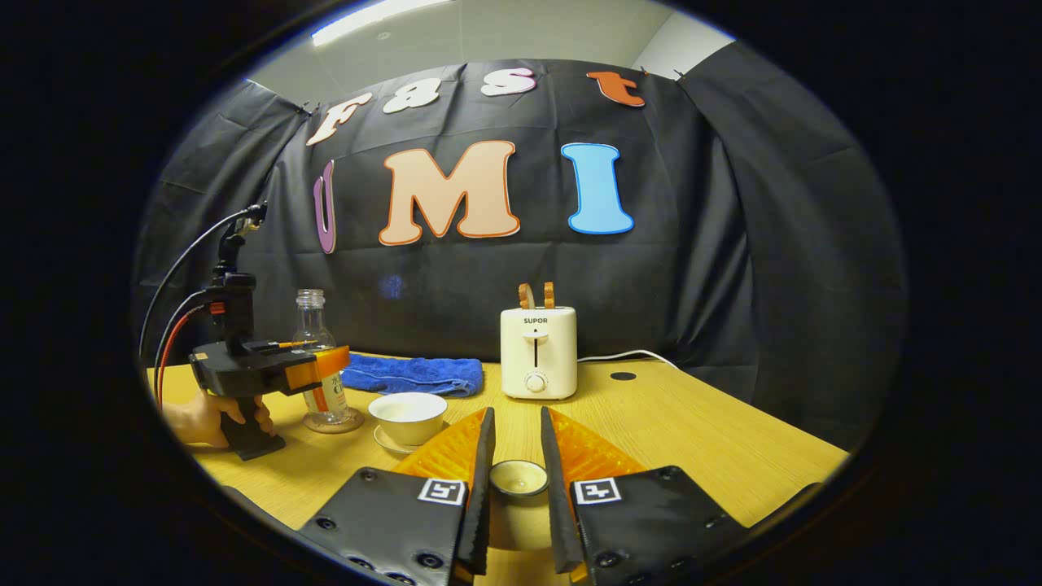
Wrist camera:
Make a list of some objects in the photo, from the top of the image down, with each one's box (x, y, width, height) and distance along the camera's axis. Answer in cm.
- beige letter: [379, 141, 140, 105]; 60.6 cm
- blue letter: [561, 143, 73, 91]; 59.6 cm
- purple letter: [313, 160, 23, 94]; 60.5 cm
- clear glass bottle: [292, 289, 60, 136]; 23.7 cm
- white toaster: [500, 306, 77, 94]; 39.8 cm
- blue towel: [341, 353, 142, 44]; 44.7 cm
- white bowl: [368, 392, 80, 54]; 25.2 cm

